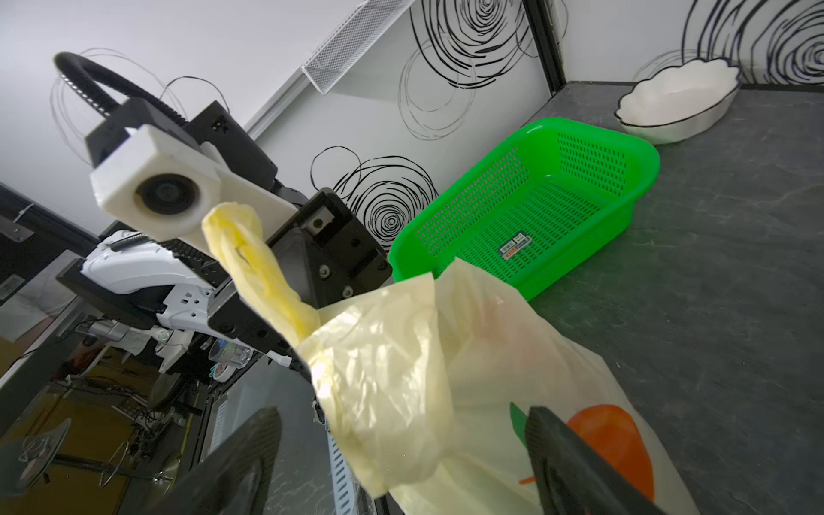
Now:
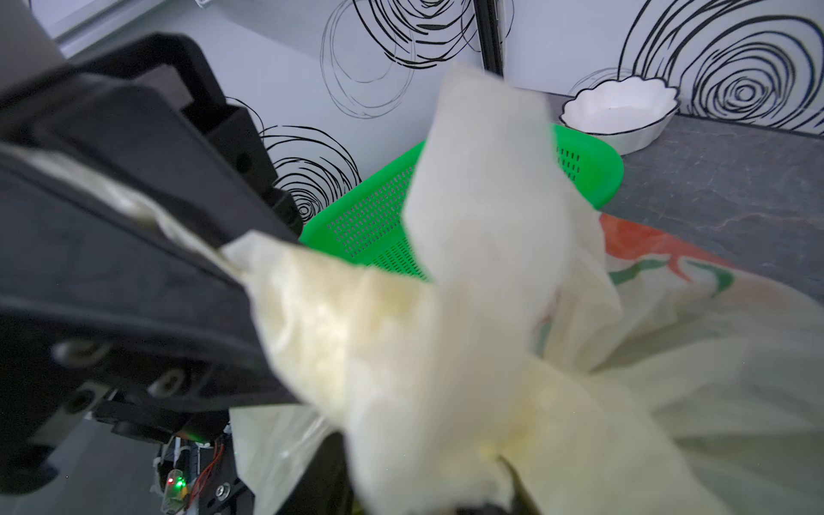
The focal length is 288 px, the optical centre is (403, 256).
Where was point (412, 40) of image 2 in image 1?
[472, 65]
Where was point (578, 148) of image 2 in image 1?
[622, 147]
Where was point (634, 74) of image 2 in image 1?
[698, 54]
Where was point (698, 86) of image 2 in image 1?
[773, 55]
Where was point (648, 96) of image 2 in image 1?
[711, 77]
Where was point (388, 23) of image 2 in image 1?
[449, 58]
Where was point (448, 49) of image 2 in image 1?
[505, 63]
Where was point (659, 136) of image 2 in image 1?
[724, 116]
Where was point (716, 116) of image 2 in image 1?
[798, 82]
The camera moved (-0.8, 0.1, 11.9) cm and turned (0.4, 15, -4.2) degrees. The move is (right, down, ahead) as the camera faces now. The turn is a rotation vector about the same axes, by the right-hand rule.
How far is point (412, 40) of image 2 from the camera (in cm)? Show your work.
Same point in image 1: (472, 65)
Lens distortion: small, but non-square pixels can throw off triangulation
Depth by eye ≈ 58.1 cm
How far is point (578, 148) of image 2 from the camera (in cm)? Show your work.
Same point in image 1: (622, 147)
Lens distortion: small
With the camera's turn undone = (622, 147) rotated by (-0.4, -15, 4.2) degrees = (526, 176)
Parallax in x = 526 - 578 = -52 px
Pixels from centre = 526 - 403 = 123 px
Depth = (focal length × move right - pixels from centre × move ahead) / parallax = (288 × (-0.8) - 123 × 11.9) / (-52) = (-230.4 - 1463.7) / (-52) = -1694.1 / (-52) = 32.6 cm
